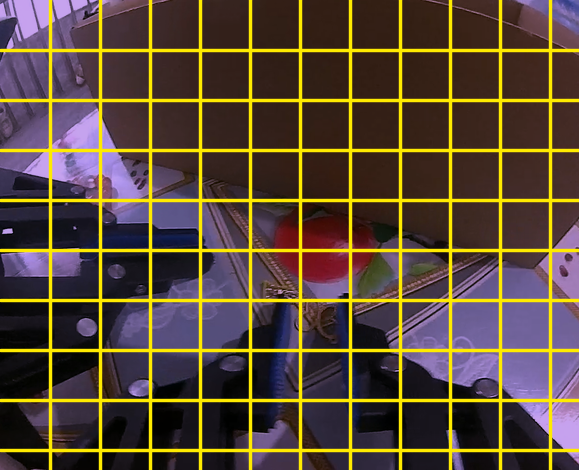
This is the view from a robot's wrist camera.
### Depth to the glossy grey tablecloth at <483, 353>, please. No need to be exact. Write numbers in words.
Eleven centimetres.

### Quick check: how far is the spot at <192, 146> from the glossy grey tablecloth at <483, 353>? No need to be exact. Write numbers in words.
Eighteen centimetres.

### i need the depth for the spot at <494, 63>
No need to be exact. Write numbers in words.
Seven centimetres.

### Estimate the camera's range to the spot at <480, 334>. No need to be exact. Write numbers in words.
Eleven centimetres.

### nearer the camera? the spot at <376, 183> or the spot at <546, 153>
The spot at <546, 153>.

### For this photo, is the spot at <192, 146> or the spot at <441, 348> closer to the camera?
The spot at <441, 348>.

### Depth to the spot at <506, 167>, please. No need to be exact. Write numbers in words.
Nine centimetres.

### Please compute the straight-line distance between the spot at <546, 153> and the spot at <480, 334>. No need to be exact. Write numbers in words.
Eight centimetres.

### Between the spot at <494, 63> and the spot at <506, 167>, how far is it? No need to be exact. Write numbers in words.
Four centimetres.

